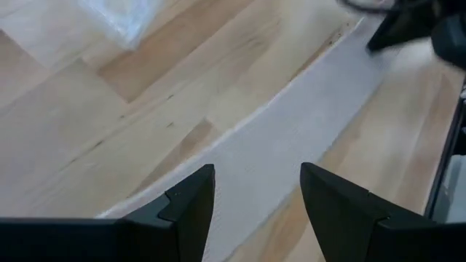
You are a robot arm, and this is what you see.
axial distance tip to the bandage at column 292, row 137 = 0.107 m
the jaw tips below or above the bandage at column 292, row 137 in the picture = below
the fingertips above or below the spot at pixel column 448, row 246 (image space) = above
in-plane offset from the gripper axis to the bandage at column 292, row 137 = 0.042 m right, then 0.023 m down
